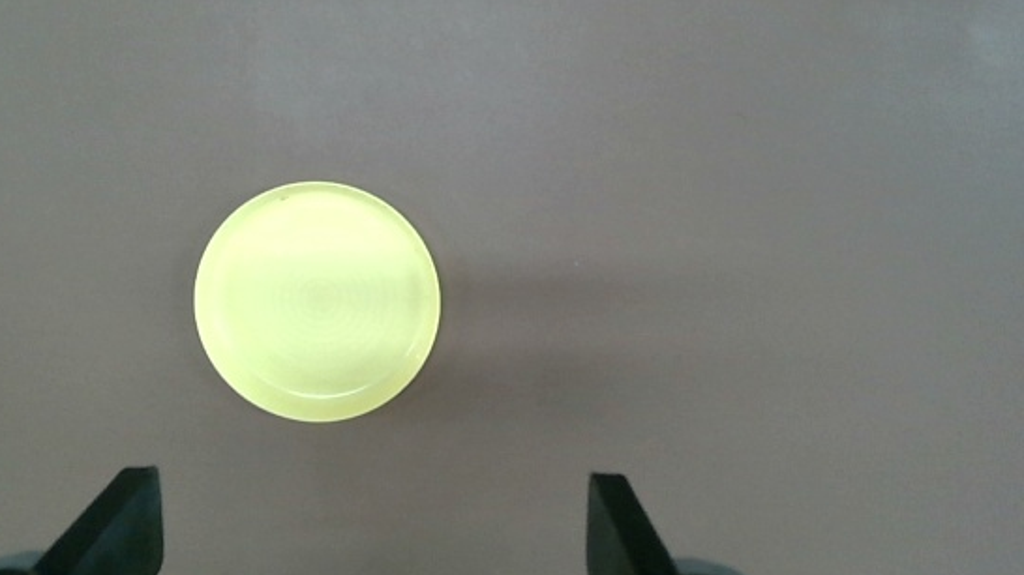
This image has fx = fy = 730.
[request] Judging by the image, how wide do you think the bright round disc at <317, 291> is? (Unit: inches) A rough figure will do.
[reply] About 7 inches.
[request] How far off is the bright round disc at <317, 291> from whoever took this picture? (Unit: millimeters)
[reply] Somewhere near 562 millimeters.
